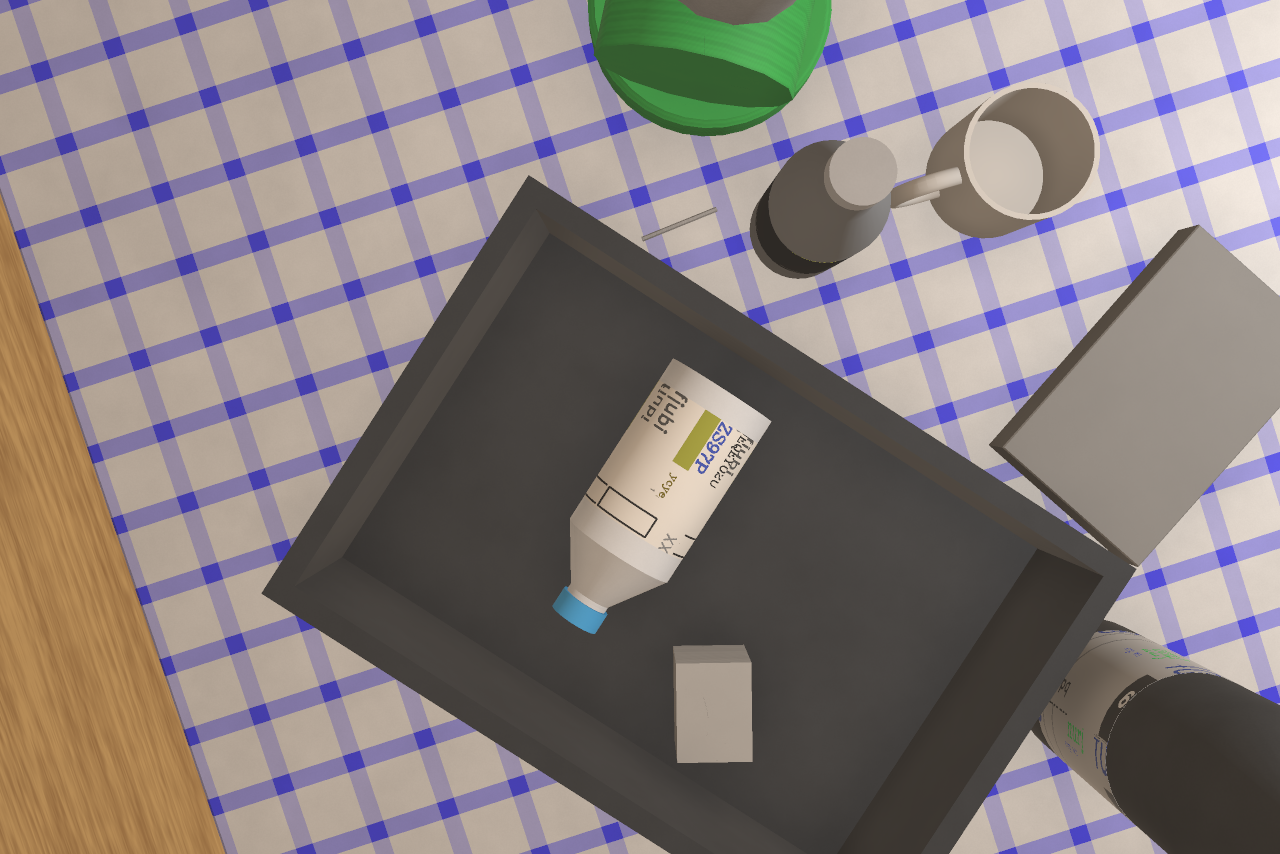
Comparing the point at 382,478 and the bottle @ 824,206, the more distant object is the point at 382,478.
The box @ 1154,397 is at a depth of 799 millimeters.
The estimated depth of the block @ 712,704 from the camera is 781 millimeters.
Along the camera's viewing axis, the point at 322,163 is 823 millimeters out.
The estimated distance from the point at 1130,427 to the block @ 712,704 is 295 millimeters.
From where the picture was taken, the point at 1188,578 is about 835 millimeters away.
